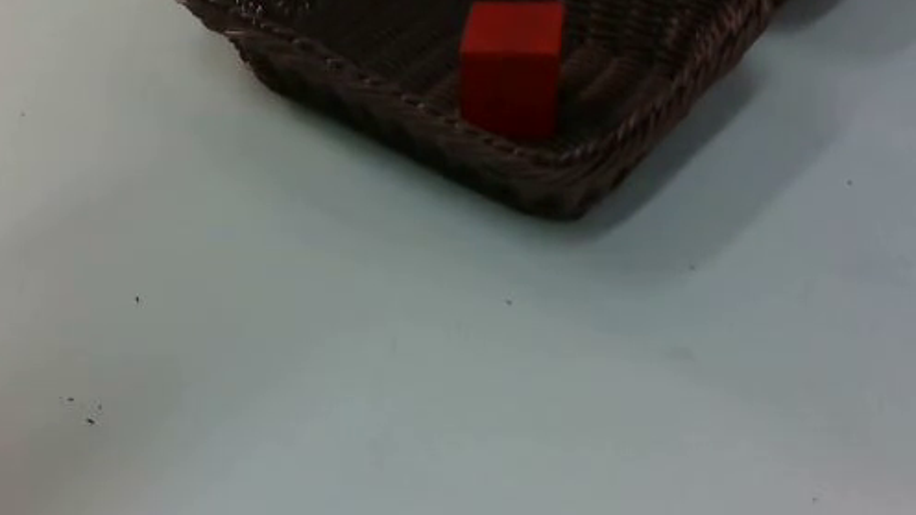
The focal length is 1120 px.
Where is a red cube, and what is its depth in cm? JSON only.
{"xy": [512, 43], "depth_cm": 56.5}
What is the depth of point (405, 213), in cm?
58.5
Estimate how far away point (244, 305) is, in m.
0.548
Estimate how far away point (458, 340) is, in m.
0.523
